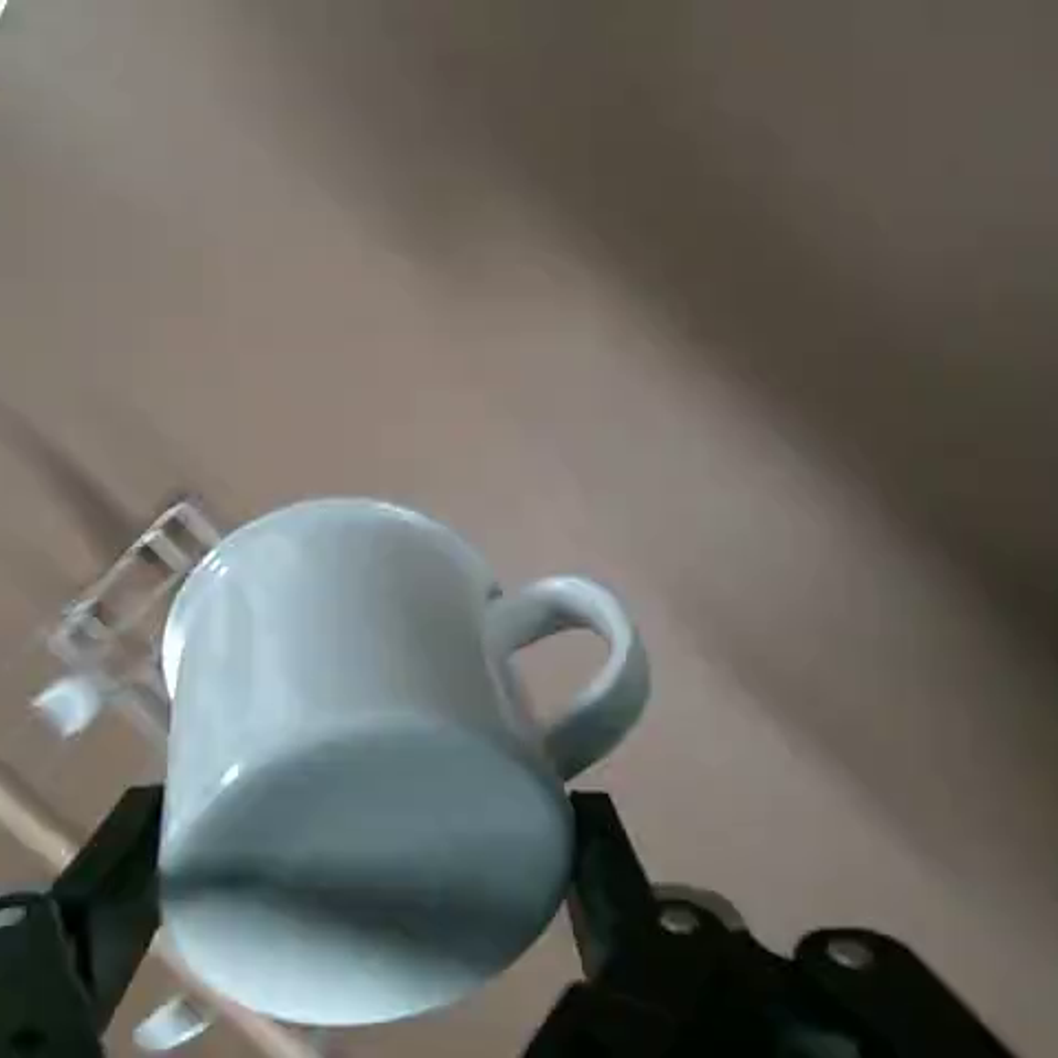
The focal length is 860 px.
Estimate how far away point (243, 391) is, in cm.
45.8
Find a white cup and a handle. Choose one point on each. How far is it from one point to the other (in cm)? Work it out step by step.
White cup: at (366, 838), depth ≈ 12.1 cm
Handle: at (558, 605), depth ≈ 15.2 cm
Difference across the image ≈ 4.5 cm
Depth difference = 15.2 - 12.1 = 3.1 cm
Straight-line distance = √(difference across the image² + depth difference²) = √(4.5² + 3.1²) = 5.5 cm
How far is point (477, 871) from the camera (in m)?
0.126
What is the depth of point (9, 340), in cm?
47.4
